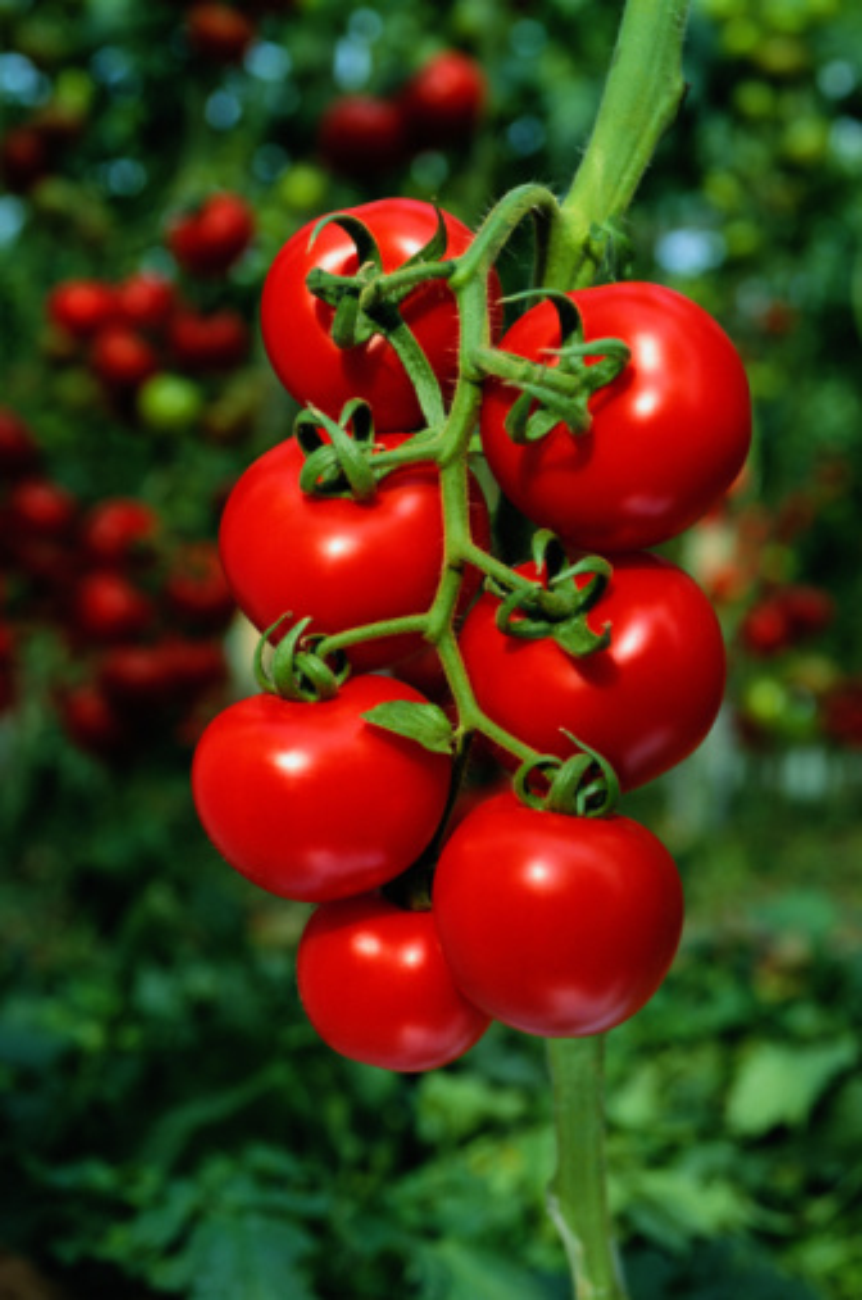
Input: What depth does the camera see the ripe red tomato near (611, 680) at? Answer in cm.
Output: 45.1
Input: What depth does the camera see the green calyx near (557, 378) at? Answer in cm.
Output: 42.6
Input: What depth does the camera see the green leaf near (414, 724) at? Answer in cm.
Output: 44.6
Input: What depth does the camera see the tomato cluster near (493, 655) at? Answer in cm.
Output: 45.6
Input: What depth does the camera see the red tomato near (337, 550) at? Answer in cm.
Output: 45.9
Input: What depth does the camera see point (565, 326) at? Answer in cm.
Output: 43.3
